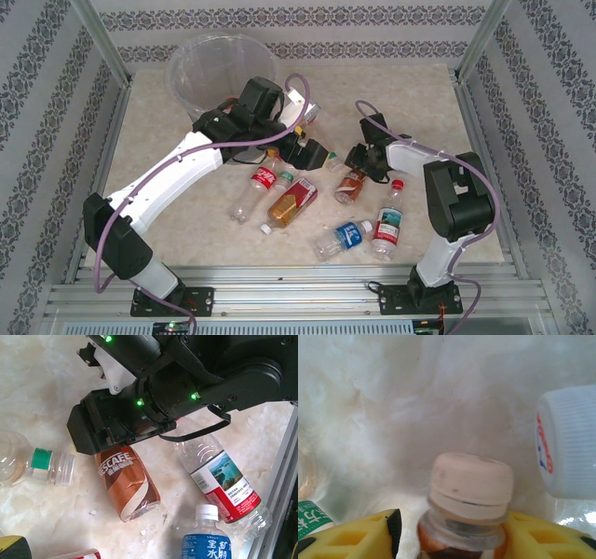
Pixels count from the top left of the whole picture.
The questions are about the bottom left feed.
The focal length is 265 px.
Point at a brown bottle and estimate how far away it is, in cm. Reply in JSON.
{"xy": [126, 483], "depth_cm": 31.4}
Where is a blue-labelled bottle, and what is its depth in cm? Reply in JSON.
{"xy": [207, 557], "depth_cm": 31.7}
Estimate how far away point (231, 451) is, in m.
0.469
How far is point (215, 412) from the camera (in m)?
0.243
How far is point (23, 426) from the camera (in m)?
0.355
